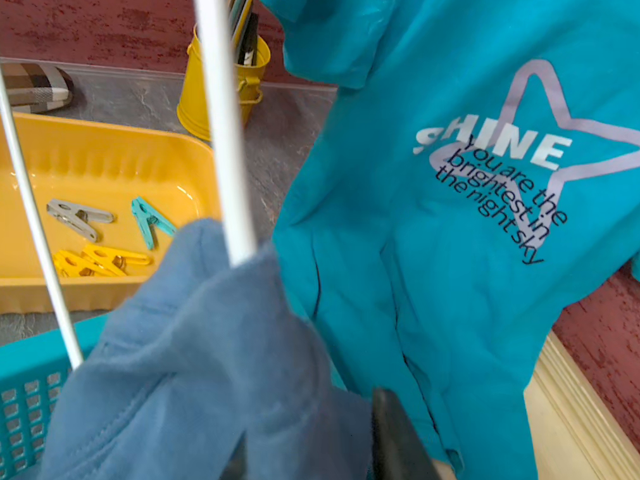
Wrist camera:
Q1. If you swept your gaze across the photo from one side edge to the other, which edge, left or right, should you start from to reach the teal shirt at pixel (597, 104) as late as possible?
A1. Left.

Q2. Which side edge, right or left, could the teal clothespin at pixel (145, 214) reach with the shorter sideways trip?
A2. Left.

